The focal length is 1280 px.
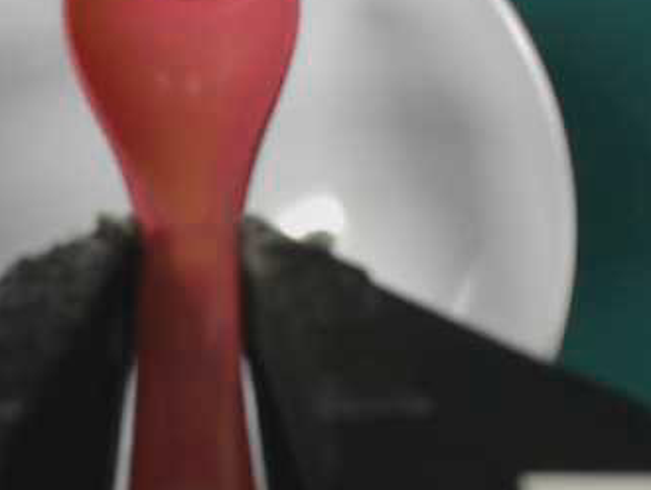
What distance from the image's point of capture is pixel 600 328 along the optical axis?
0.287 meters

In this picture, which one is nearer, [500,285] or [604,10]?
[500,285]

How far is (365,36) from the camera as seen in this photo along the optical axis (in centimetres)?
26.6

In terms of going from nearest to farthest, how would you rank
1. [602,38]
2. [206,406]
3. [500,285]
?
[206,406] < [500,285] < [602,38]

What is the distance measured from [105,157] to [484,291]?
0.089 m

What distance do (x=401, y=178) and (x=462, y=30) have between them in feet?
0.115

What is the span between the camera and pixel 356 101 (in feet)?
0.884

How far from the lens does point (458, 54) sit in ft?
0.816

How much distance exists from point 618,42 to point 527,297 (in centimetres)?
10.1

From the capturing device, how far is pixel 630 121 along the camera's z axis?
30.2cm

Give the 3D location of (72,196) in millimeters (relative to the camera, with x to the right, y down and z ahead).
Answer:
(-55, -10, 275)

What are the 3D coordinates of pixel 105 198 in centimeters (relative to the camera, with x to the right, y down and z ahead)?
(-4.8, -1.0, 27.7)

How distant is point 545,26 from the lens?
1.013 ft

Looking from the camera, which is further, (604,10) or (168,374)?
(604,10)

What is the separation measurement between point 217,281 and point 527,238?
8.9 centimetres

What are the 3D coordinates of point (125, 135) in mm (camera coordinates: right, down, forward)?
(-27, -15, 169)

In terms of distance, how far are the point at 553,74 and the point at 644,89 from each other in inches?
0.82

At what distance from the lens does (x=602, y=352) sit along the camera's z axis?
286mm

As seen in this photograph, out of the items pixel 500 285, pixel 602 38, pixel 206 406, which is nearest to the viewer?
pixel 206 406

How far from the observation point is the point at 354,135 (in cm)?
27.1

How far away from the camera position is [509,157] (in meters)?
0.240

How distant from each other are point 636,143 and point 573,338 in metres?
0.049
